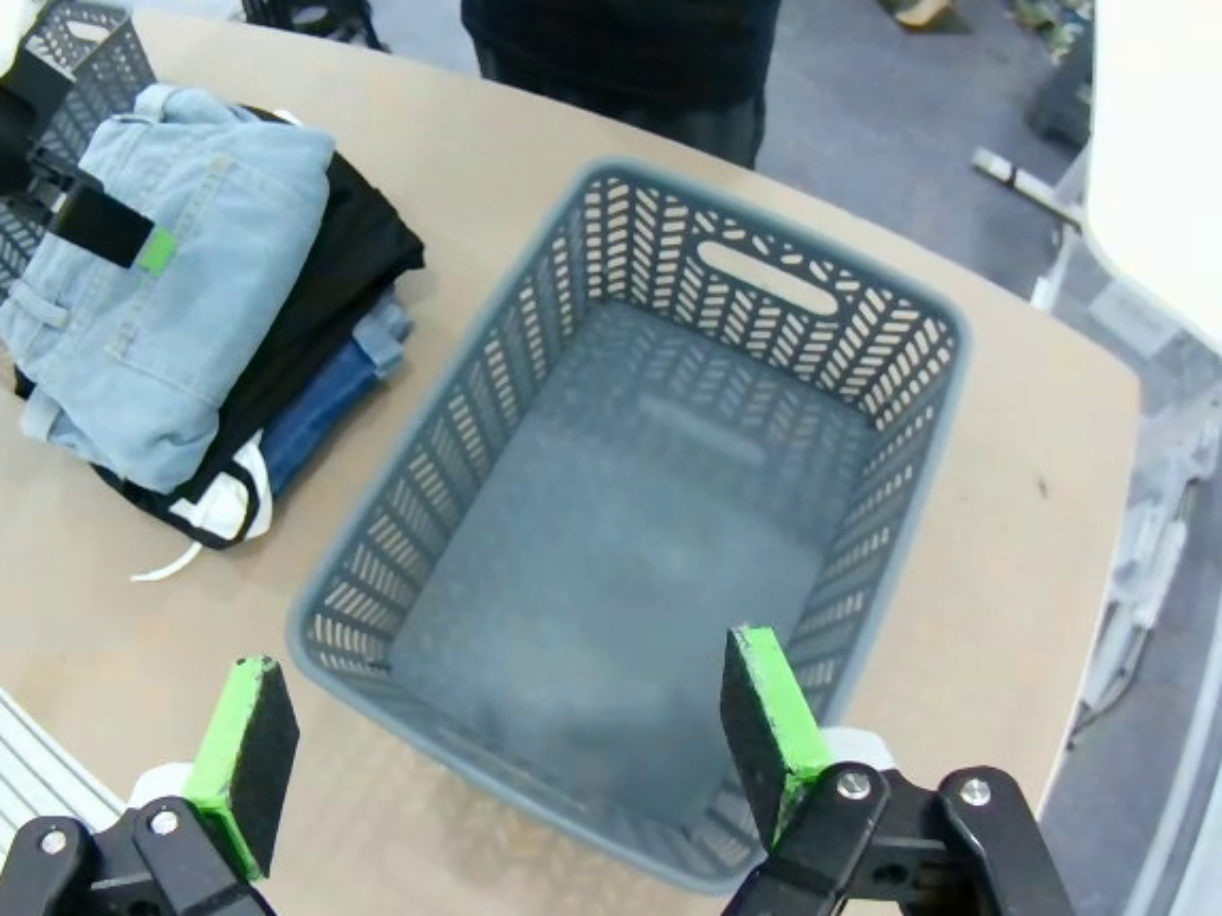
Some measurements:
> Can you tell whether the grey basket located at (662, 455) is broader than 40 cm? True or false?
False
